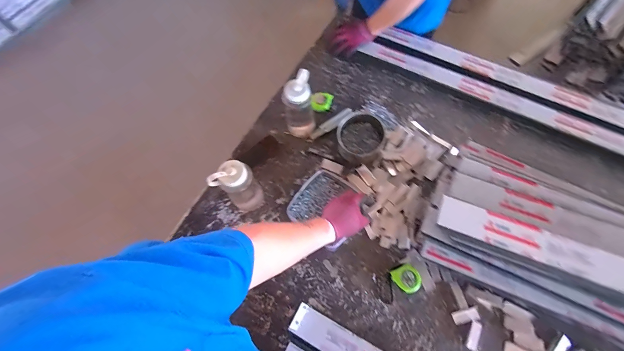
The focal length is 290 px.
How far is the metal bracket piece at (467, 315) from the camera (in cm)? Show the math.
Opposite edges: (452, 319), (478, 312)
True size ≈ 6.8 cm
Apparent size = √((478 - 452)² + (319 - 312)²) = 27 px
Depth = focal length · true size / apparent size = 290 · 6.8 / 27 = 73.0 cm
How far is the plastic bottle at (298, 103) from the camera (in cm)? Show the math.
Opposite edges: (297, 70), (306, 137)
True size ≈ 21.1 cm
Apparent size = √((306 - 297)² + (137 - 70)²) = 68 px
Depth = focal length · true size / apparent size = 290 · 21.1 / 68 = 90.0 cm
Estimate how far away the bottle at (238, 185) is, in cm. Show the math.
Opposite edges: (218, 167), (264, 202)
True size ≈ 16.0 cm
Apparent size = √((264 - 218)² + (202 - 167)²) = 58 px
Depth = focal length · true size / apparent size = 290 · 16.0 / 58 = 80.0 cm
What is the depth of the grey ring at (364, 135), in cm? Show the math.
Opposite edges: (359, 111), (359, 165)
True size ≈ 17.5 cm
Apparent size = 165 - 111 = 54 px
Depth = focal length · true size / apparent size = 290 · 17.5 / 54 = 94.0 cm
